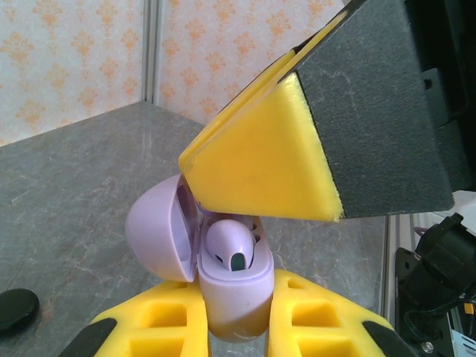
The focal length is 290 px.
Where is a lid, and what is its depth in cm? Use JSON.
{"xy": [162, 219], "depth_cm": 6.9}
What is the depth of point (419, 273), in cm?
41.7
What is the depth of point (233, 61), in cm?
74.2
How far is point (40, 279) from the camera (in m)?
0.35
